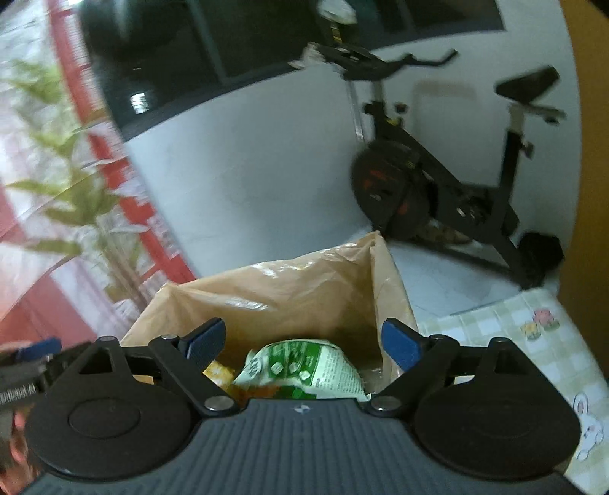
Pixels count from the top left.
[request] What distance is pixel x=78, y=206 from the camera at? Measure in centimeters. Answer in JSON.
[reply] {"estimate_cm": 50.8}
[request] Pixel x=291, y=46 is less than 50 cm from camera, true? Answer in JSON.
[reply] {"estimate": false}
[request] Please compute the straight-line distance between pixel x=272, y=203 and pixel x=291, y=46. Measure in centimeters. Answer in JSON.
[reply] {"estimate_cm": 87.4}
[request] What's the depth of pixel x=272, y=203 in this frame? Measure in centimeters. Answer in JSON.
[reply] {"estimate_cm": 127.8}
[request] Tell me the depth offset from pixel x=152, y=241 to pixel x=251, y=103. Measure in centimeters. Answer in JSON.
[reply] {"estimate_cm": 37.0}
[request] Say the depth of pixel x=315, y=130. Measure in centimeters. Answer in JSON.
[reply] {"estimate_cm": 130.3}
